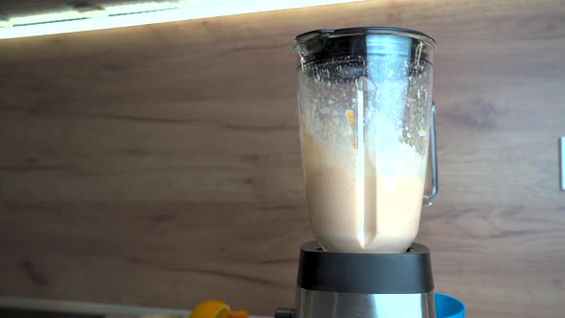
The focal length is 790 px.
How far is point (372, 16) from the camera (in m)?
1.154
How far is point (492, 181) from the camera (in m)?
1.099
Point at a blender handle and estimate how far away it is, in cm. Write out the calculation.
Location: (431, 165)
Edge pixels: (429, 205), (434, 102)
Span in the image = sqrt((434 - 429)**2 + (205 - 102)**2) = 103 px
Real span ~ 12.8 cm
Distance from the camera = focal length * real span / span in the image = 790 * 12.8 / 103 = 98.2 cm
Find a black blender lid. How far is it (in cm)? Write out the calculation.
Location: (369, 32)
Edge pixels: (297, 35), (435, 40)
Span in the image = sqrt((435 - 297)**2 + (40 - 35)**2) = 138 px
Real span ~ 14.8 cm
Distance from the camera = focal length * real span / span in the image = 790 * 14.8 / 138 = 84.7 cm
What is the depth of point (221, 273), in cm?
124.1
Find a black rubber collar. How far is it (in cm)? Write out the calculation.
Location: (366, 271)
Edge pixels: (298, 269), (431, 273)
Span in the image = sqrt((431 - 298)**2 + (273 - 269)**2) = 133 px
Real span ~ 13.8 cm
Distance from the camera = focal length * real span / span in the image = 790 * 13.8 / 133 = 82.0 cm
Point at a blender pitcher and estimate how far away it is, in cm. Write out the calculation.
Location: (367, 135)
Edge pixels: (363, 28), (369, 252)
Span in the image = sqrt((369 - 363)**2 + (252 - 28)**2) = 224 px
Real span ~ 24.4 cm
Distance from the camera = focal length * real span / span in the image = 790 * 24.4 / 224 = 86.1 cm
